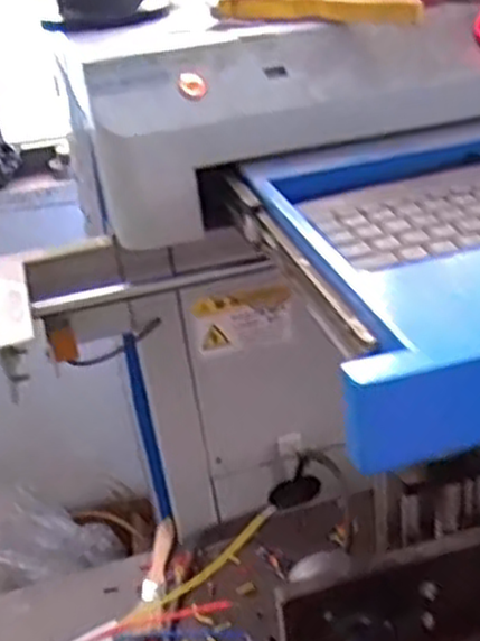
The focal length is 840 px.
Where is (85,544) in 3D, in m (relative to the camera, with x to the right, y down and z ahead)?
(-0.260, 0.377, 1.418)

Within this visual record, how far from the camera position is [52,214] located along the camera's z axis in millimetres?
1368

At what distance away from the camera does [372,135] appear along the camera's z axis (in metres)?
0.613

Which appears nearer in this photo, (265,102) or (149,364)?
(265,102)

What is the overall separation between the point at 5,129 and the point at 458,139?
1038 mm

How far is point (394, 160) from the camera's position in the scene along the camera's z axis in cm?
59.5

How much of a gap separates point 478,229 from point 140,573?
0.455 meters

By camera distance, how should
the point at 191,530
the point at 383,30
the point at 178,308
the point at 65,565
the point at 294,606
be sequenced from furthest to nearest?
1. the point at 65,565
2. the point at 191,530
3. the point at 178,308
4. the point at 383,30
5. the point at 294,606

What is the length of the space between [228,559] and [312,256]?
391 millimetres

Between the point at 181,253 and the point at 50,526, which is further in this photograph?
the point at 50,526

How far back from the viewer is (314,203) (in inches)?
22.30

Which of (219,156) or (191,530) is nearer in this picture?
(219,156)

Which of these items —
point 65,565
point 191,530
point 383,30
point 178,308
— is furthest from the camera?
point 65,565

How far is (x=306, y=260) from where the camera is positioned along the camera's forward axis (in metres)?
0.478

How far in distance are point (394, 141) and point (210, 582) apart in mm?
415

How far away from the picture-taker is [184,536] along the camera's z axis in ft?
2.593

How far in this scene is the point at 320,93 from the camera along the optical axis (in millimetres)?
600

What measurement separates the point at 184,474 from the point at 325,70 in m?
0.380

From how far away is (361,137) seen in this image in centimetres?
61.1

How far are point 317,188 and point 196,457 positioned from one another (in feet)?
0.994

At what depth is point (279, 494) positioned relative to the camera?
809 millimetres

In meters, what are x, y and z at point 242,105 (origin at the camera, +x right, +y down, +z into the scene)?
(0.002, -0.146, 0.591)

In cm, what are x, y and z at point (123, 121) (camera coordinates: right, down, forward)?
(-7.7, -13.2, 58.3)
